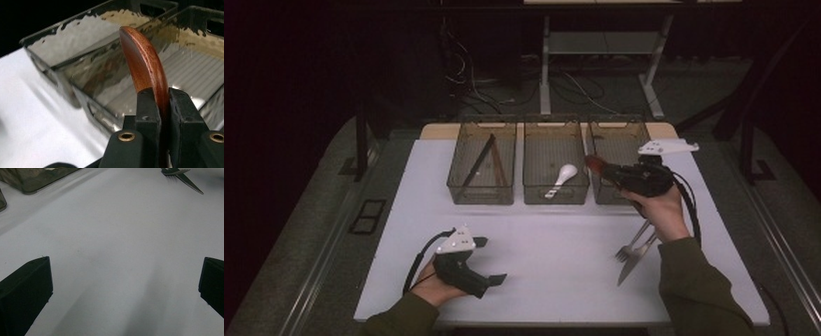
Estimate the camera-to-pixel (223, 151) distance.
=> 5.6 cm
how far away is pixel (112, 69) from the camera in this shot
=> 32.8 cm
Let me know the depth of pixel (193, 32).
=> 37.4 cm
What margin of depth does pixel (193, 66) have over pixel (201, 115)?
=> 15.3 cm
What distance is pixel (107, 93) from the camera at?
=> 33.2 cm
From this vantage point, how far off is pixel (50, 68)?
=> 29.6 cm
